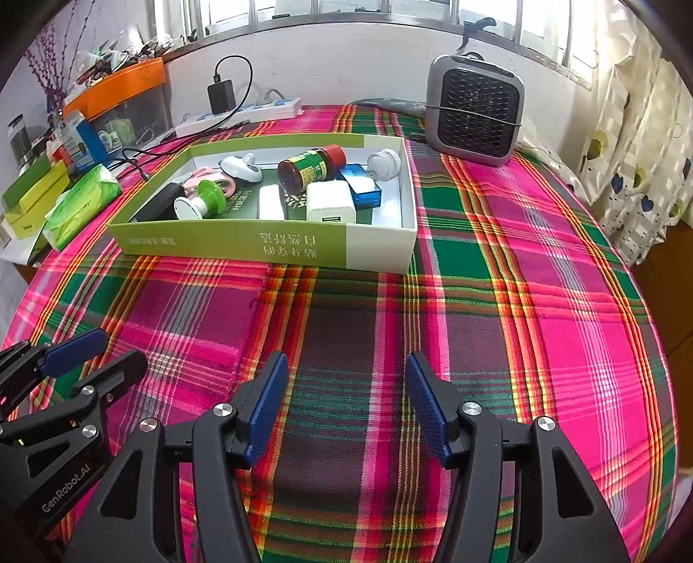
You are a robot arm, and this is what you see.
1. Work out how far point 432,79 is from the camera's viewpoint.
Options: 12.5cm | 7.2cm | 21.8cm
21.8cm
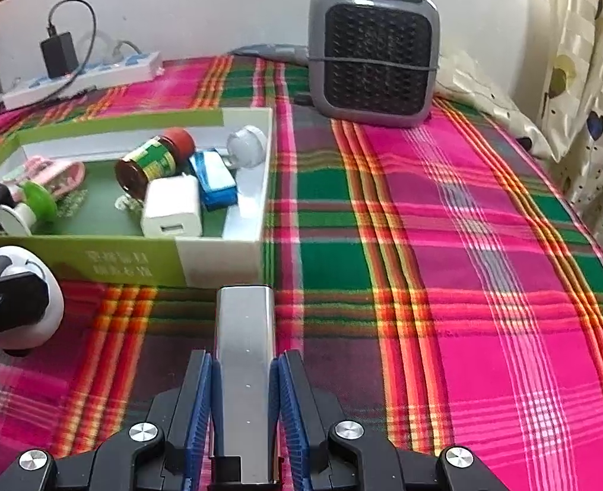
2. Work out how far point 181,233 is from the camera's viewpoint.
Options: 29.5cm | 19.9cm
19.9cm
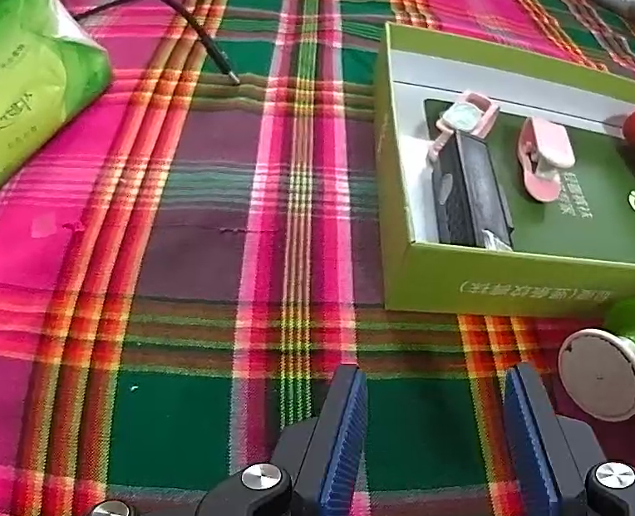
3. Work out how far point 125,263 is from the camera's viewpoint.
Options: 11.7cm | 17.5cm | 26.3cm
17.5cm
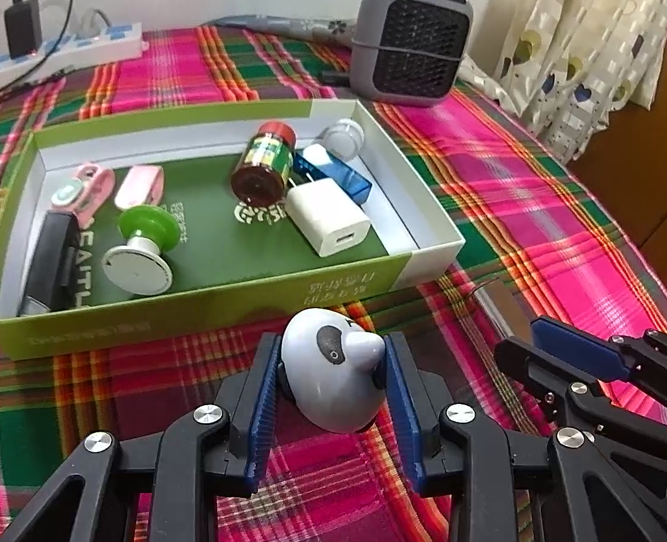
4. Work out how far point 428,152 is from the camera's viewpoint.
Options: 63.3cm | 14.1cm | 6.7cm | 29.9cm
29.9cm
